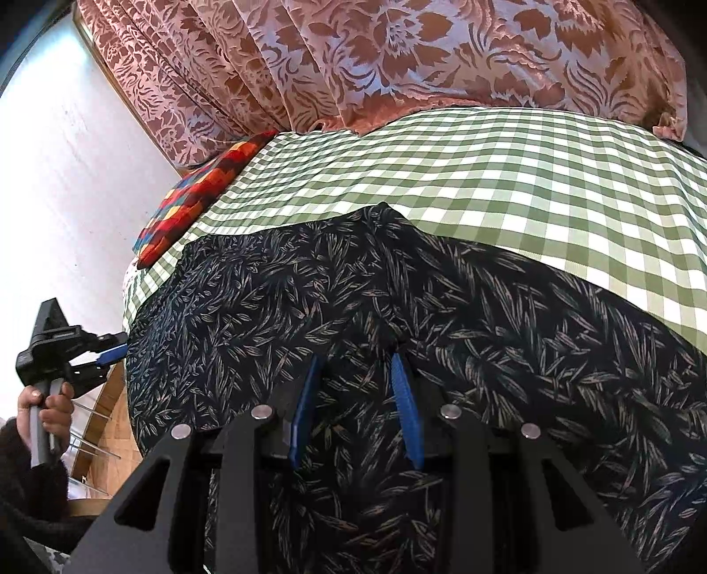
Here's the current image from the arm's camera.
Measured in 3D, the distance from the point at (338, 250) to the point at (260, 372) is 9.3 cm.
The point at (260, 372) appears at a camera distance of 14.6 cm.
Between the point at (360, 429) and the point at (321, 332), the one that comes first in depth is the point at (360, 429).
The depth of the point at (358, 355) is 13.4 cm.
